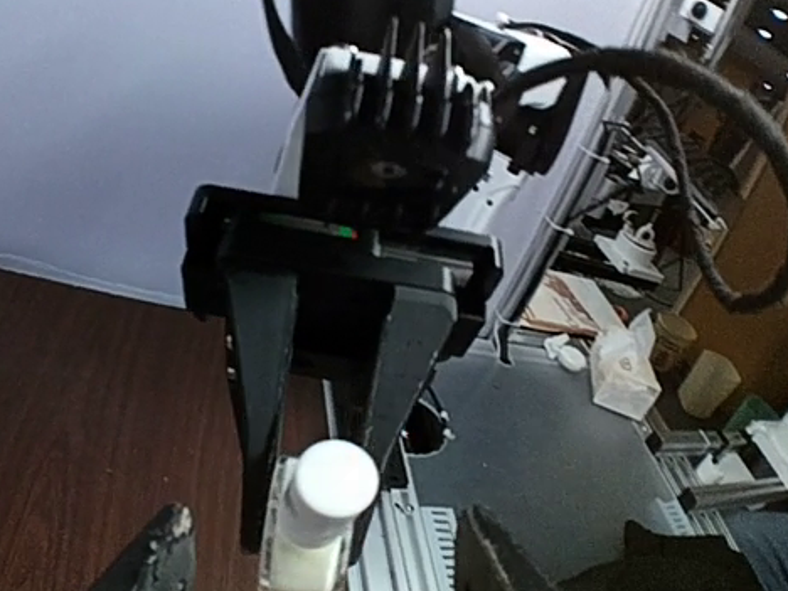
Only counting the approach direction, the white cap is forward of the fingertip plane by 0.6 cm.
The off-center distance of the white cap from the gripper centerline is 0.1 cm right.
